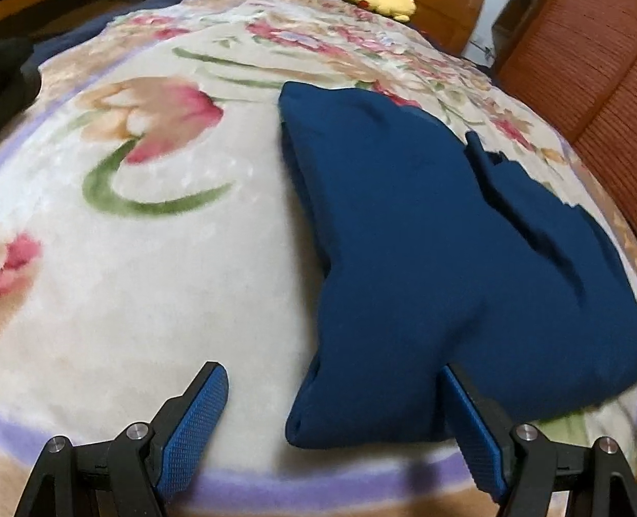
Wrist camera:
> Quick one: the spot at pixel 185,507 or the spot at pixel 493,109, which is farther out from the camera?
the spot at pixel 493,109
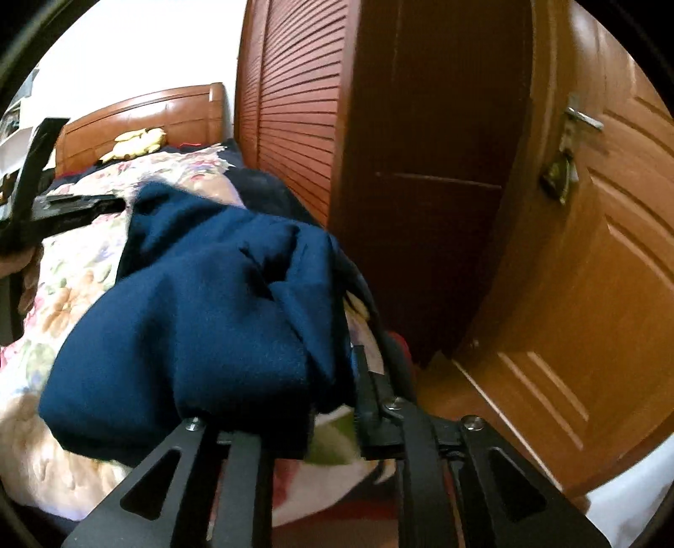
> Quick one: the spot at pixel 146,109 or the spot at pixel 362,67, which is farther out from the camera?
the spot at pixel 146,109
